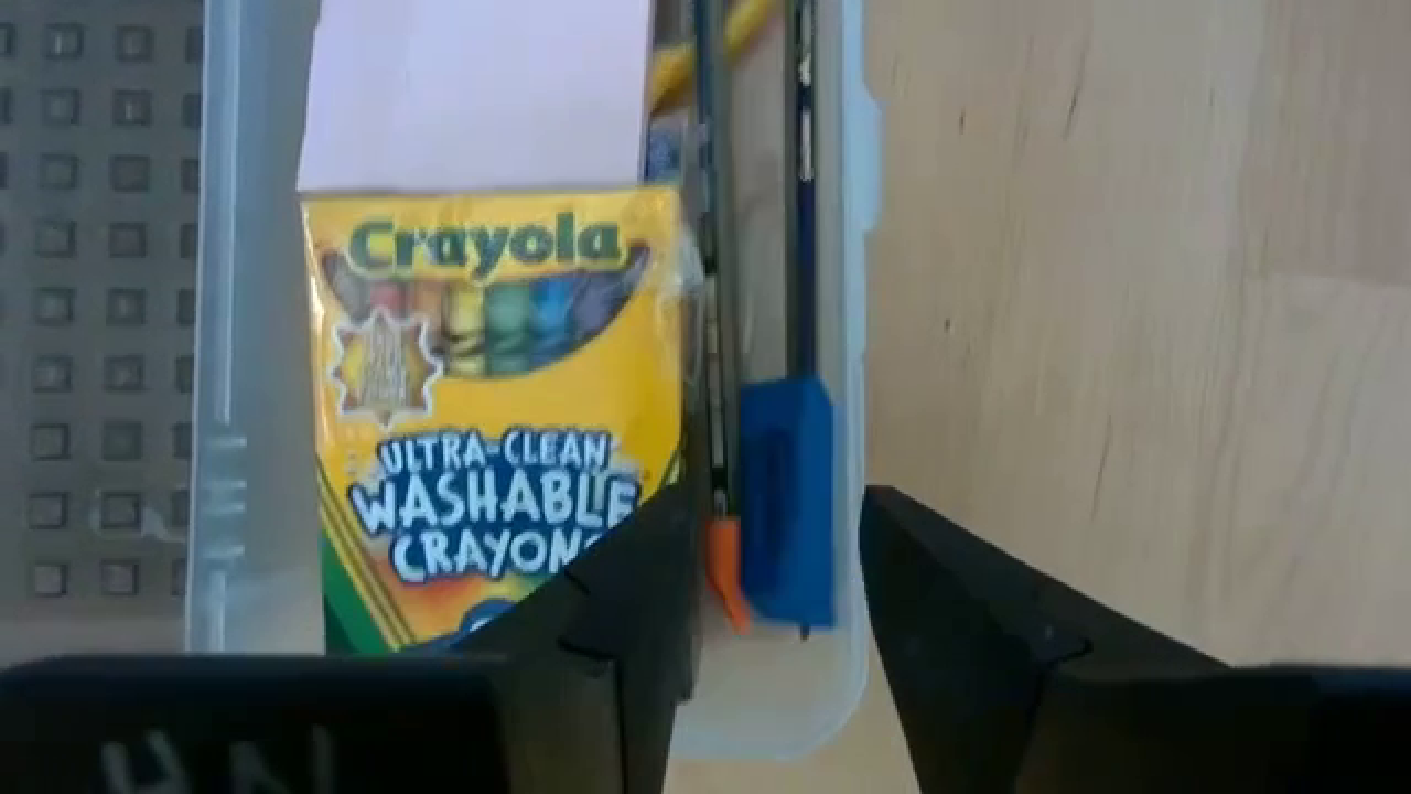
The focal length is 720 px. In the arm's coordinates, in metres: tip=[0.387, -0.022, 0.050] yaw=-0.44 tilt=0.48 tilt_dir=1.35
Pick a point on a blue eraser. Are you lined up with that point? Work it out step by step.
Blue eraser: pixel (788, 506)
Spot straight below the gripper: (783, 519)
Offset right in the image ≈ 0.001 m
Offset up in the image ≈ 0.003 m
Image right, in the arm's axes = (cos(yaw), sin(yaw)) = (cos(-0.44), sin(-0.44)) = (0.905, -0.426)
Image up, in the arm's axes = (-sin(yaw), cos(yaw)) = (0.426, 0.905)
Move = offset right × image right + offset up × image up = 0.001 × (0.905, -0.426) + 0.003 × (0.426, 0.905) = (0.002, 0.002) m
Goal = tip + move = (0.387, -0.022) + (0.002, 0.002) = (0.389, -0.020) m
Distance to move = √(0.002² + 0.002²) = 0.003 m
Lined up (within 0.02 m)? 0.003 < 0.02, so yes
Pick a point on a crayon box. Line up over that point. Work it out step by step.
Crayon box: pixel (490, 398)
Spot straight below the gripper: (783, 519)
Offset right in the image ≈ -0.054 m
Offset up in the image ≈ 0.023 m
Image right, in the arm's axes = (cos(yaw), sin(yaw)) = (cos(-0.44), sin(-0.44)) = (0.905, -0.426)
Image up, in the arm's axes = (-sin(yaw), cos(yaw)) = (0.426, 0.905)
Move = offset right × image right + offset up × image up = -0.054 × (0.905, -0.426) + 0.023 × (0.426, 0.905) = (-0.039, 0.044) m
Goal = tip + move = (0.387, -0.022) + (-0.039, 0.044) = (0.348, 0.022) m
Distance to move = √((-0.039)² + 0.044²) = 0.059 m
Already lined up (within 0.02 m)? 0.059 ≥ 0.02, so no
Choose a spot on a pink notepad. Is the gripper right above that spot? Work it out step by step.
Pink notepad: pixel (477, 89)
Spot straight below the gripper: (783, 519)
Offset right in the image ≈ -0.064 m
Offset up in the image ≈ 0.092 m
Image right, in the arm's axes = (cos(yaw), sin(yaw)) = (cos(-0.44), sin(-0.44)) = (0.905, -0.426)
Image up, in the arm's axes = (-sin(yaw), cos(yaw)) = (0.426, 0.905)
Move = offset right × image right + offset up × image up = -0.064 × (0.905, -0.426) + 0.092 × (0.426, 0.905) = (-0.019, 0.111) m
Goal = tip + move = (0.387, -0.022) + (-0.019, 0.111) = (0.368, 0.089) m
Distance to move = √((-0.019)² + 0.111²) = 0.113 m
Lined up (within 0.02 m)? 0.113 ≥ 0.02, so no
